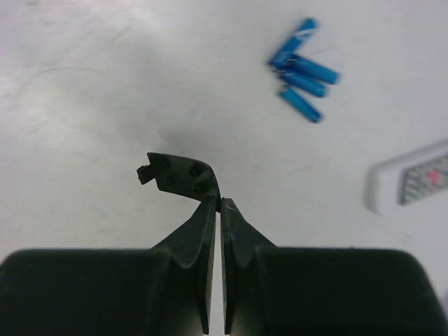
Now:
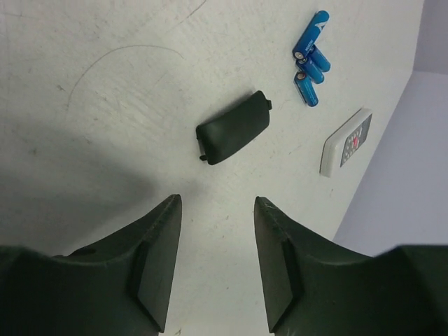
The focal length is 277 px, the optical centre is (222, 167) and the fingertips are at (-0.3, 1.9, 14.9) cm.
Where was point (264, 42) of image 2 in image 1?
[215, 57]
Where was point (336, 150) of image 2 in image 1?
[383, 182]
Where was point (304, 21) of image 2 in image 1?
[284, 31]
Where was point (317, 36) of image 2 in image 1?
[297, 45]
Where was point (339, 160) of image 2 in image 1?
[392, 195]
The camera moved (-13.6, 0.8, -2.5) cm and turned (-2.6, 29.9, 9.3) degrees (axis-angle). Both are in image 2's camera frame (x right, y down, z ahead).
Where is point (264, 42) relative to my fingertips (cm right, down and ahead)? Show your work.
In image 1: (215, 57)
Lens distortion: small
Without the rotation = (215, 57) rotated by (2.6, -29.9, -9.3) degrees = (27, 36)
Shift in x = 27 − 264 = -237 px
Pixels from centre = 27 − 222 = -195 px
Depth = (focal length × move right − pixels from centre × move ahead) / shift = (277 × (-13.6) − (-195) × (-2.5)) / (-237) = (-3767.2 − 487.5) / (-237) = -4254.7 / (-237) = 18.0 cm
Right of the camera = (x − centre x) × depth / focal length = (264 − 222) × 18.0 / 277 = 2.7 cm
Down from the camera = (y − centre y) × depth / focal length = (42 − 167) × 18.0 / 277 = -8.1 cm
From the fingertips = (right, down, depth) − fingertips = (2.7, -8.1, 18.0) − (-0.3, 1.9, 14.9) = (3.0, -10.0, 3.1) cm
Between the fingers? no
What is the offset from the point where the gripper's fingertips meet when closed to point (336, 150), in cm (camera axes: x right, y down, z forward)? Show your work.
In image 1: (383, 182)
Lens distortion: small
Without the rotation = (383, 182) rotated by (2.6, -29.9, -9.3) degrees = (223, 156)
Shift in x = 223 − 336 = -113 px
Pixels from centre = 223 − 222 = 1 px
Depth = (focal length × move right − pixels from centre × move ahead) / shift = (277 × (-13.6) − 1 × (-2.5)) / (-113) = (-3767.2 − (-2.5)) / (-113) = -3764.7 / (-113) = 33.3 cm
Right of the camera = (x − centre x) × depth / focal length = (336 − 222) × 33.3 / 277 = 13.7 cm
Down from the camera = (y − centre y) × depth / focal length = (150 − 167) × 33.3 / 277 = -2.0 cm
From the fingertips = (right, down, depth) − fingertips = (13.7, -2.0, 33.3) − (-0.3, 1.9, 14.9) = (14.0, -3.9, 18.4) cm
Between the fingers? no
